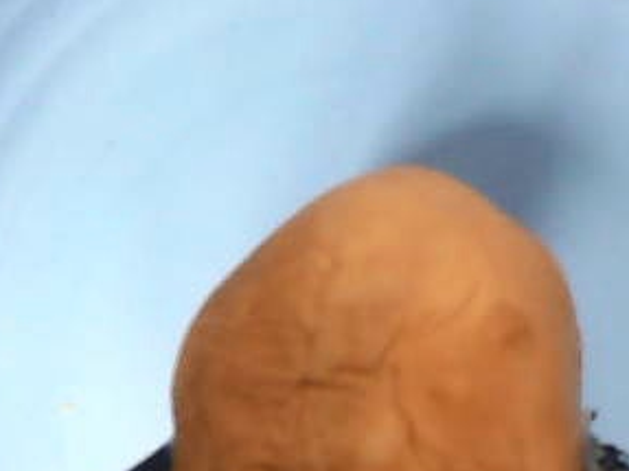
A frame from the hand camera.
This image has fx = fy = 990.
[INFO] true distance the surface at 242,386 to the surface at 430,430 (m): 0.019
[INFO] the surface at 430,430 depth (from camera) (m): 0.092
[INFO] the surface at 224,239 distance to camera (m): 0.168
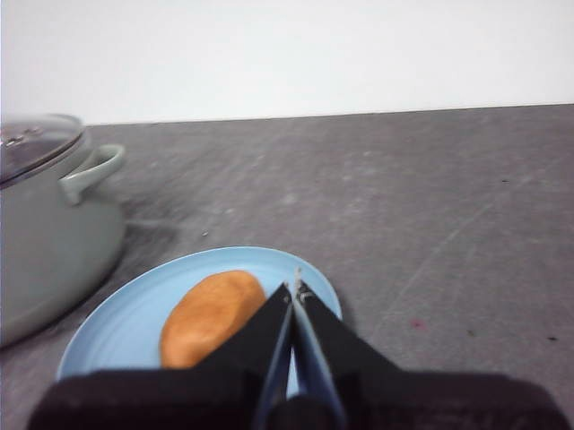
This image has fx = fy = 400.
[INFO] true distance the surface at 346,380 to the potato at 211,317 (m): 0.205
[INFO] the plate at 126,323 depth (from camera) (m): 0.331
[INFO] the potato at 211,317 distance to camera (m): 0.258
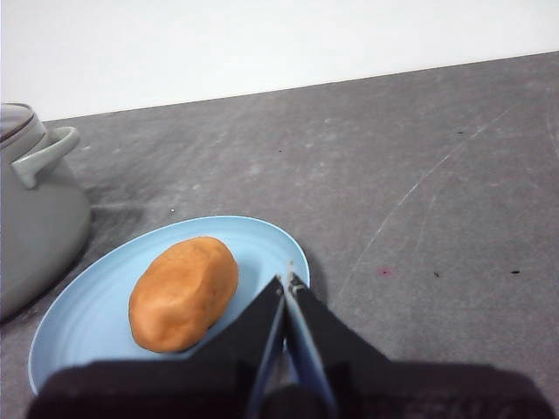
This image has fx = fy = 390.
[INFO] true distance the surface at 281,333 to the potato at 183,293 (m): 0.148
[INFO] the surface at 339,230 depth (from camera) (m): 0.358
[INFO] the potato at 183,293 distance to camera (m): 0.245
